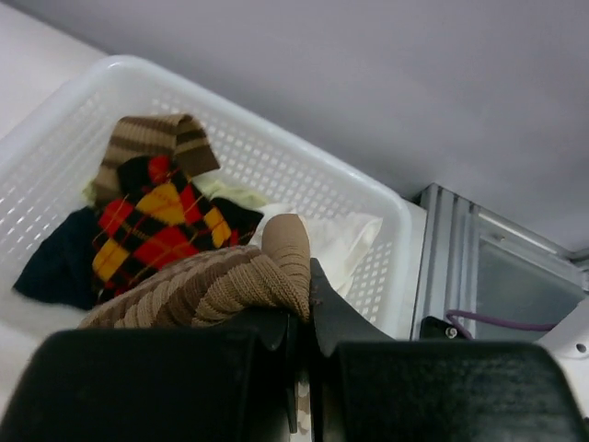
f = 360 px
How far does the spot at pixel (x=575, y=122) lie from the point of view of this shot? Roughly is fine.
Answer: 17 inches
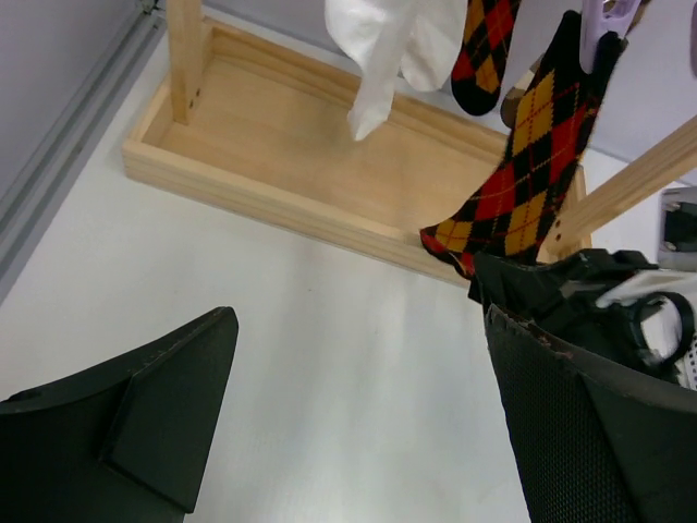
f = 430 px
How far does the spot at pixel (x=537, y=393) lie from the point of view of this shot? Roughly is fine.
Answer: 4 inches
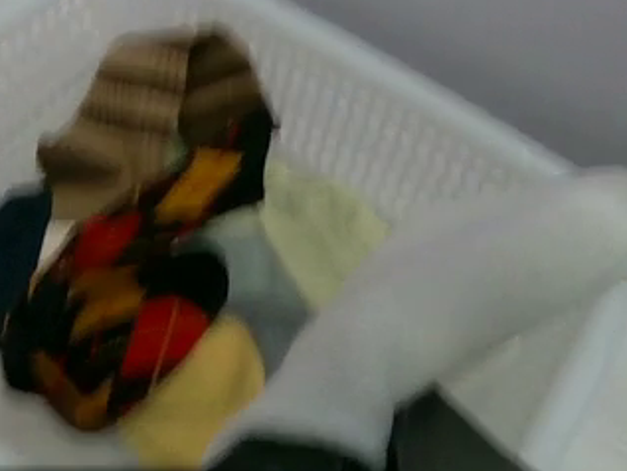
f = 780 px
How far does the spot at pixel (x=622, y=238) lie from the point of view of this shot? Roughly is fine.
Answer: 5 inches
